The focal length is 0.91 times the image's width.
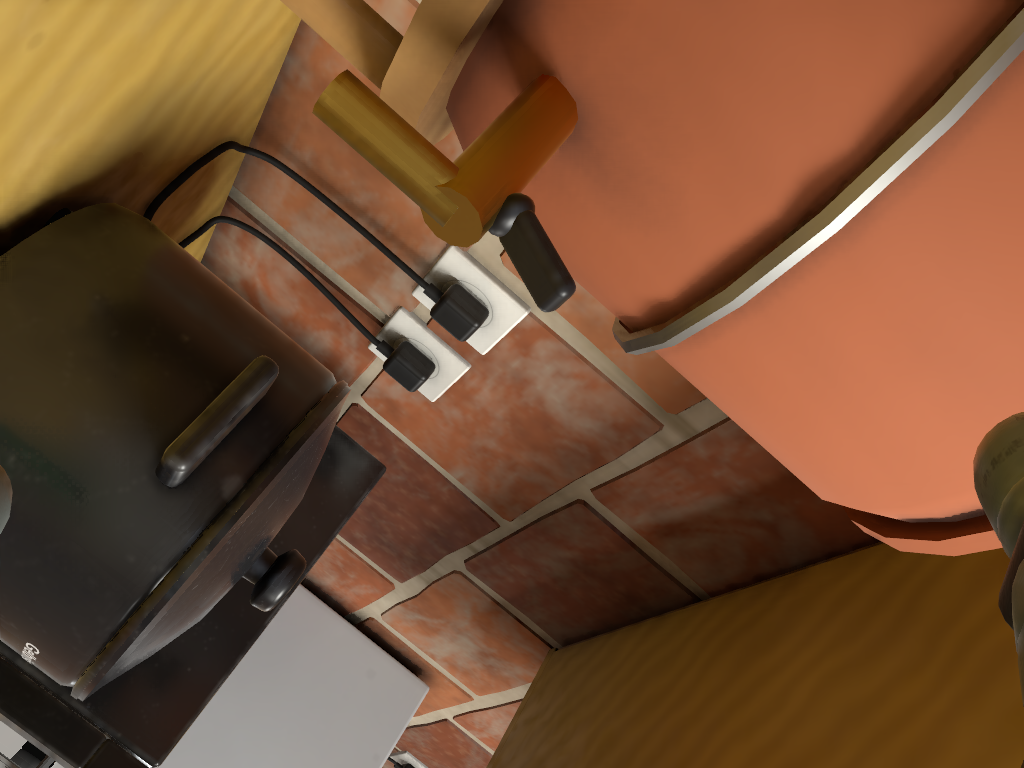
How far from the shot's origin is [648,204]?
0.27 metres

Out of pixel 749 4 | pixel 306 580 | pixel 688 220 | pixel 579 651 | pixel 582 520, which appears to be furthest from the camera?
pixel 306 580

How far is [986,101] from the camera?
0.24 m

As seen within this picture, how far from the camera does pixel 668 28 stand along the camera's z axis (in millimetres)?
241

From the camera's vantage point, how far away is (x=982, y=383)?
0.864 feet

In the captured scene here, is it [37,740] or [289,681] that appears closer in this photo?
[37,740]

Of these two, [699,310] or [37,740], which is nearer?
[699,310]

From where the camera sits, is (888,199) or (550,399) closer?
(888,199)

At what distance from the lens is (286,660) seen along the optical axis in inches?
51.76

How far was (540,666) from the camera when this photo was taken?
3.710 ft

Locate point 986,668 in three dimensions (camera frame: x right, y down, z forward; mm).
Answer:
(278, 167, 552)

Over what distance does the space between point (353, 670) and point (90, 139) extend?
100.5 centimetres

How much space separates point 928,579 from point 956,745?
145 mm

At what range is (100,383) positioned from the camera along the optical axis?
1.570 ft

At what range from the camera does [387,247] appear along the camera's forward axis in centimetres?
79.5

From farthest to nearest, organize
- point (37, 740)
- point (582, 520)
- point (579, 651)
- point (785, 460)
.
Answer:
point (579, 651)
point (582, 520)
point (37, 740)
point (785, 460)

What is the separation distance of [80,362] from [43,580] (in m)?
0.11

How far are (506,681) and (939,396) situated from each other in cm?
110.9

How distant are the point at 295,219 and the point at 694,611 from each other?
522 mm

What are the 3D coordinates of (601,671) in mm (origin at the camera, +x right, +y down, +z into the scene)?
(93, 300, 981)

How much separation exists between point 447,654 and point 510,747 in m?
0.31

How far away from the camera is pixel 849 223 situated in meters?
0.25

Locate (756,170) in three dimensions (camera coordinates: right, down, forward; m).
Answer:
(0.066, -0.057, 0.252)
